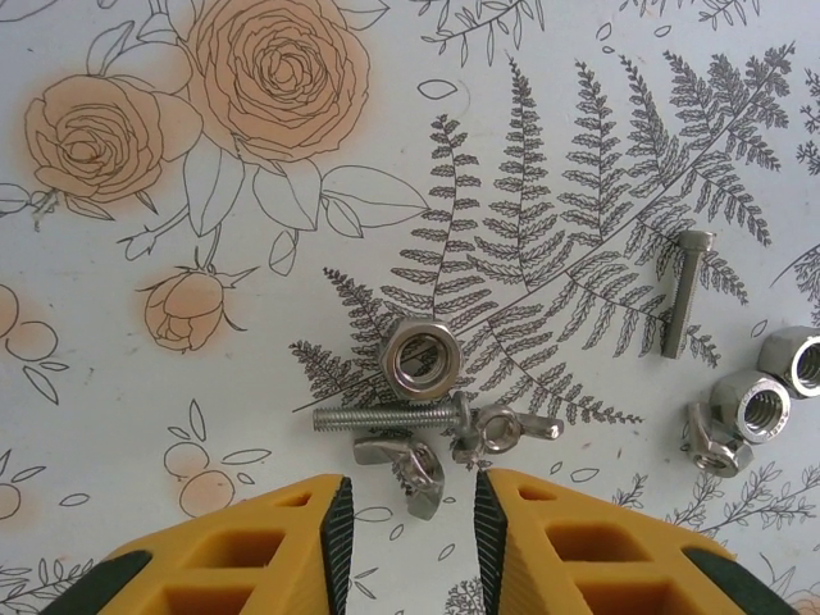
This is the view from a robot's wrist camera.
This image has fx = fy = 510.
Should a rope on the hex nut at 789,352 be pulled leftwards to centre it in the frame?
yes
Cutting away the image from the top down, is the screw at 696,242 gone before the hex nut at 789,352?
yes
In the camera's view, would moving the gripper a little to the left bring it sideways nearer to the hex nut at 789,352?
no
